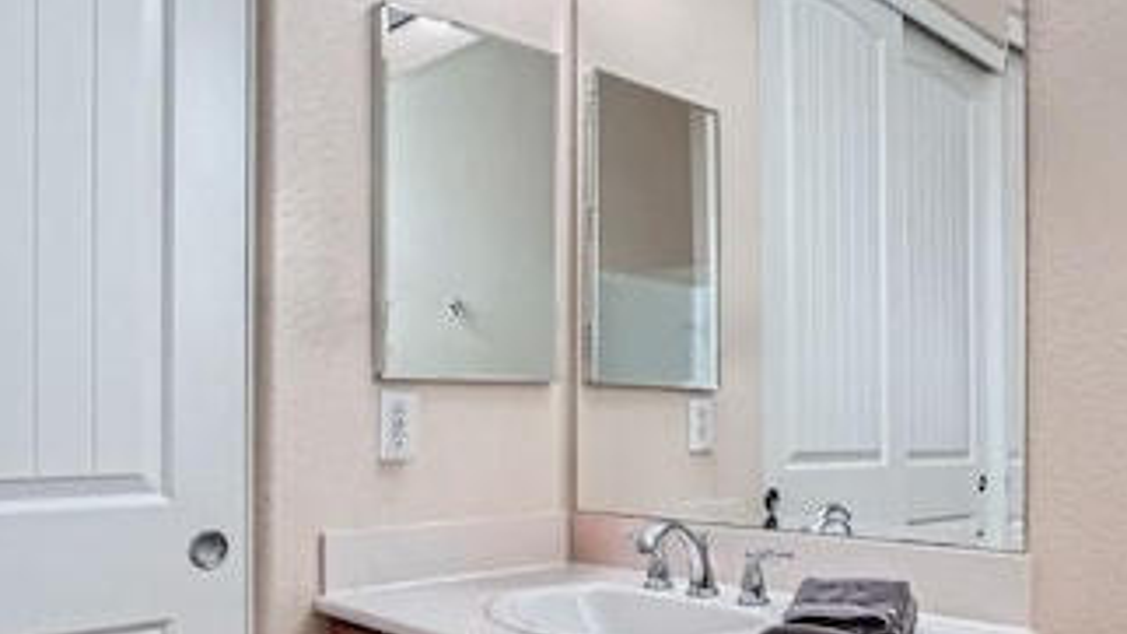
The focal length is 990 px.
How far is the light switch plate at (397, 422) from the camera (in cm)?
175.2
